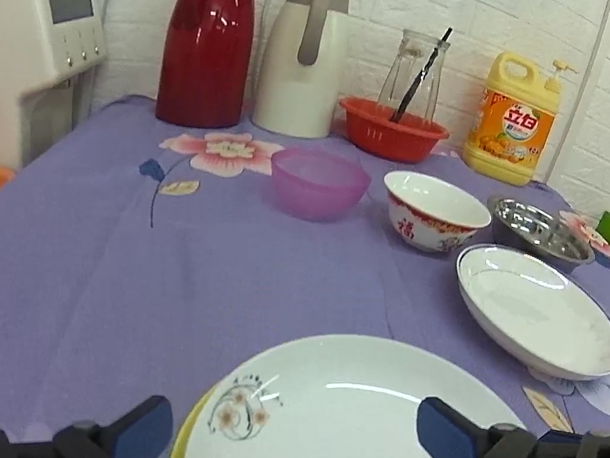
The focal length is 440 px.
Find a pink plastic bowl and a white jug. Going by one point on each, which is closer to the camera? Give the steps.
Pink plastic bowl: at (319, 189), depth ≈ 39.3 cm
White jug: at (307, 59), depth ≈ 55.0 cm
Depths: 39.3 < 55.0
Answer: pink plastic bowl
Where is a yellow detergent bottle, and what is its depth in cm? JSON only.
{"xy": [518, 118], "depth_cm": 67.7}
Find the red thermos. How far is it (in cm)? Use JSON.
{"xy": [210, 32], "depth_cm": 53.9}
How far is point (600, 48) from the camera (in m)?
0.678
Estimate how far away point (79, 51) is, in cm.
54.1
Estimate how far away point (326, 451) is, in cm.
21.3
